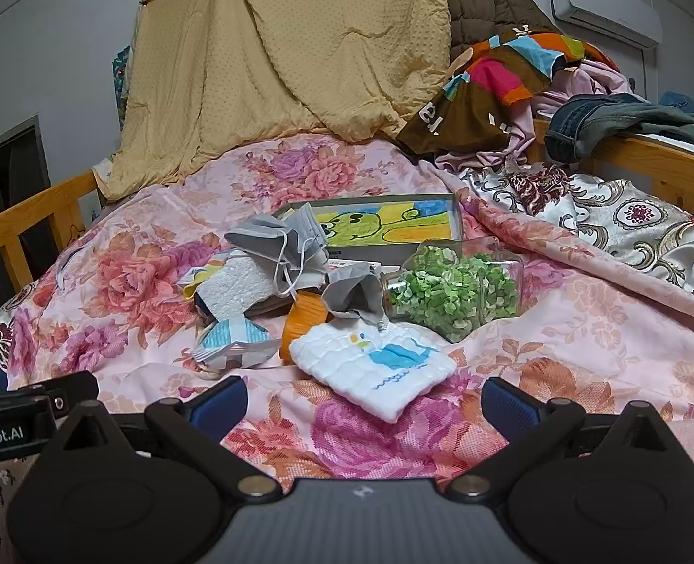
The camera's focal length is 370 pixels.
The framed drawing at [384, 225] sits 667 mm from the camera.
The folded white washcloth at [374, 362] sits 286 mm from the camera.
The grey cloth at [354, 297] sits 349 mm from the camera.
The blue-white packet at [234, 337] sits 298 mm from the camera.
